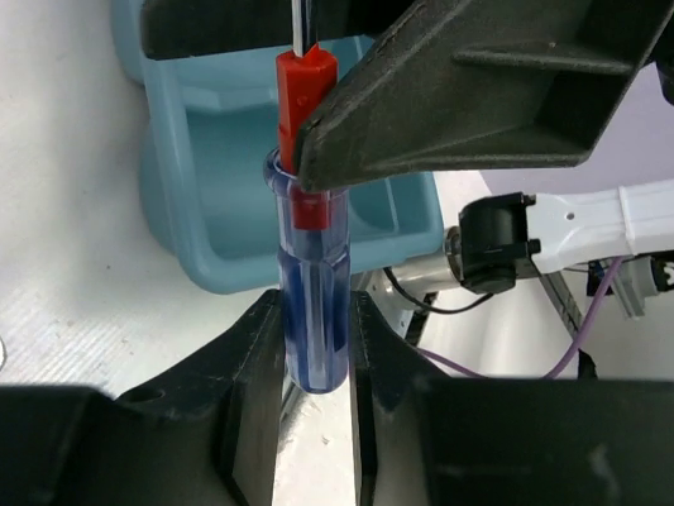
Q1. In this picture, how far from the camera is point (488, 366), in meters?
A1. approx. 0.710 m

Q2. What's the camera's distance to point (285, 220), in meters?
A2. approx. 0.111 m

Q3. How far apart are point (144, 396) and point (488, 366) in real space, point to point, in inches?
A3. approx. 27.5 in

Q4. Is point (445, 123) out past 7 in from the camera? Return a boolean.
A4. false

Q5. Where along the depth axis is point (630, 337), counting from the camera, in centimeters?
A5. approx. 123.8 cm

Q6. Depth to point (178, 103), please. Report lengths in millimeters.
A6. approx. 277 mm

